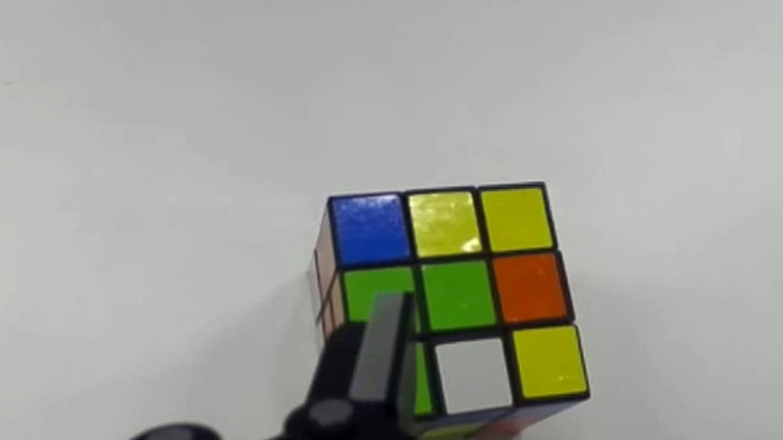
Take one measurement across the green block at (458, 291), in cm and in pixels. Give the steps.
Physical size ≈ 1.5 cm
Endpoints: (455, 263), (462, 329)
Size in pixels = √((462 - 455)² + (329 - 263)²) = 66 px
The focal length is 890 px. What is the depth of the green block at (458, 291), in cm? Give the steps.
Distance from the camera = focal length · physical size / size in pixels = 890 · 1.5 / 66 = 20.2 cm
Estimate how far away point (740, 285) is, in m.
0.28
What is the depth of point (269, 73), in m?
0.27
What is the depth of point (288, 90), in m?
0.27
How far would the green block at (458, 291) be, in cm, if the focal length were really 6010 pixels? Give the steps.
Distance from the camera = focal length · physical size / size in pixels = 6010 · 1.5 / 66 = 136.6 cm
